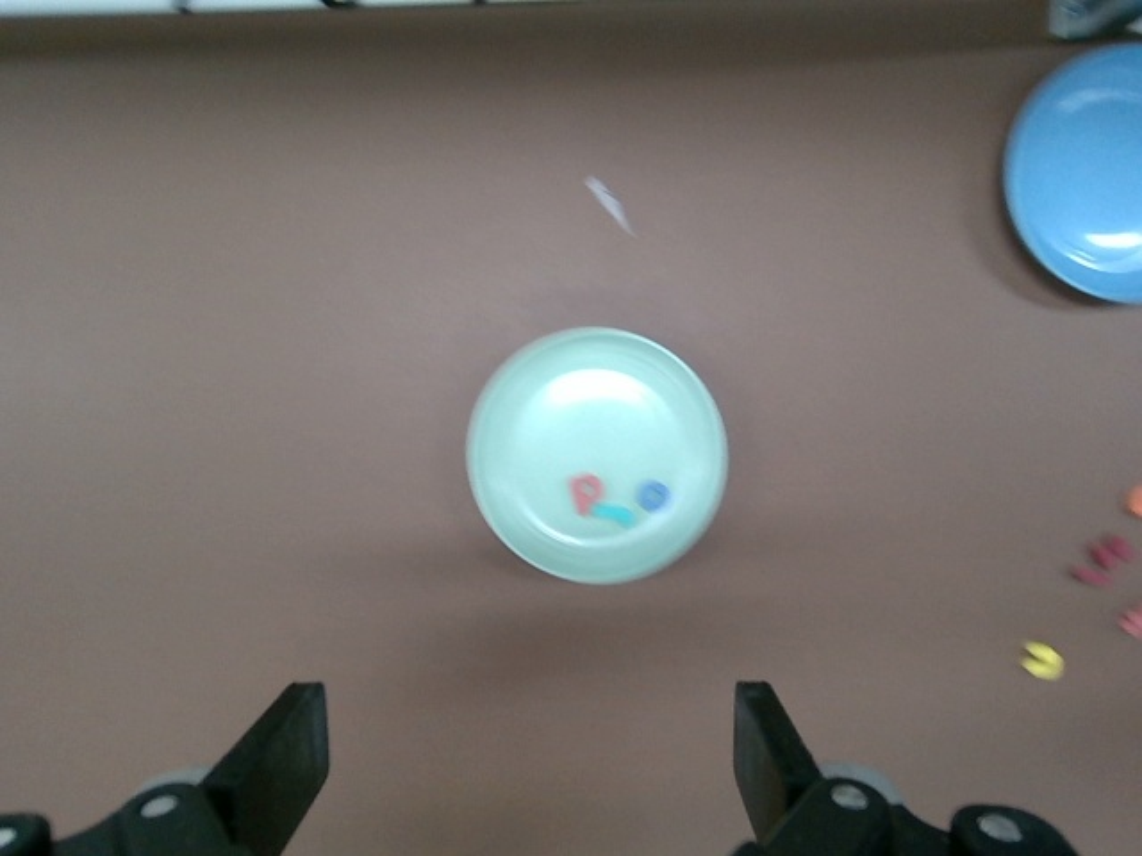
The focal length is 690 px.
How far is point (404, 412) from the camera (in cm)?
55.6
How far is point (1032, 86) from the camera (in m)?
0.55
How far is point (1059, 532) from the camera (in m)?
0.57
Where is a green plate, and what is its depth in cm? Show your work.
Position in the image: (596, 436)
Edges: (468, 455), (727, 455)
Size in pixels = 727 - 468 = 259 px
Real size ≈ 20.1 cm
Depth = focal length * real size / size in pixels = 690 * 20.1 / 259 = 53.5 cm
